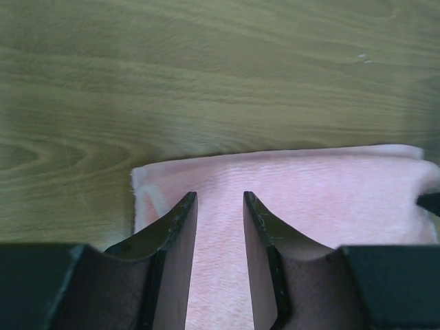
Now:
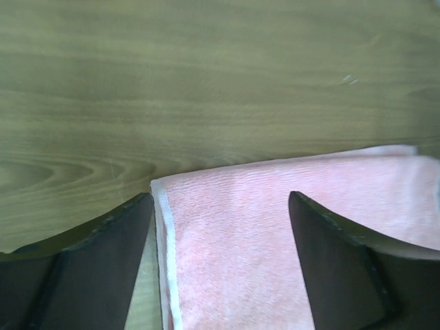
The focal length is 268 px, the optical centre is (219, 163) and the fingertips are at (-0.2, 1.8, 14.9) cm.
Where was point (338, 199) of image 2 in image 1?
[346, 200]
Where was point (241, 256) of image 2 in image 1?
[235, 264]
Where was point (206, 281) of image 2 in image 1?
[191, 295]
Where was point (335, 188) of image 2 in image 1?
[347, 188]
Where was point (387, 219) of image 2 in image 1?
[387, 224]
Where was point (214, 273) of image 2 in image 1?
[201, 285]
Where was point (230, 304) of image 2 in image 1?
[218, 321]
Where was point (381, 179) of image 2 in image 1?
[390, 182]
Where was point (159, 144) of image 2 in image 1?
[135, 122]
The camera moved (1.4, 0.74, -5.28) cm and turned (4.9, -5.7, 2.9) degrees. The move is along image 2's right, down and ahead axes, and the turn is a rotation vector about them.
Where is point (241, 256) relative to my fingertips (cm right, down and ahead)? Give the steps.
Same point in image 1: (235, 264)
Lens distortion: small
Corrected for the turn = (235, 264) rotated by (-4.9, 5.7, -2.9) degrees = (269, 291)
Disparity in y = 291 - 256 = 35 px
Pixels from centre = 291 - 163 = 128 px
Depth = (focal length * move down - pixels from centre * move ahead) / disparity = (268 * 0.74 - 128 * (-5.28)) / 35 = (198.32 - (-675.84)) / 35 = 874.16 / 35 = 25.0 cm
Right of the camera = (x - centre x) * depth / focal length = (241 - 219) * 25.0 / 268 = 2.1 cm
Down from the camera = (y - centre y) * depth / focal length = (256 - 163) * 25.0 / 268 = 8.7 cm
Offset = (right, down, depth) - fingertips = (2.1, 8.7, 25.0) - (-0.2, 1.8, 14.9) = (2.3, 6.9, 10.1) cm
Is that point where the fingertips would close? no
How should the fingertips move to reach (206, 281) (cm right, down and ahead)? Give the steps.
Same point in image 1: (191, 295)
Lens distortion: small
Corrected for the turn = (191, 295) rotated by (-4.9, 5.7, -2.9) degrees = (225, 325)
Disparity in y = 325 - 281 = 44 px
Pixels from centre = 325 - 163 = 162 px
Depth = (focal length * move down - pixels from centre * move ahead) / disparity = (268 * 0.74 - 162 * (-5.28)) / 44 = (198.32 - (-855.36)) / 44 = 1053.68 / 44 = 23.9 cm
Right of the camera ≈ -1.1 cm
Down from the camera ≈ 10.7 cm
Offset = (right, down, depth) - fingertips = (-1.1, 10.7, 23.9) - (-0.2, 1.8, 14.9) = (-0.9, 8.9, 9.0) cm
Is that point where the fingertips would close? no
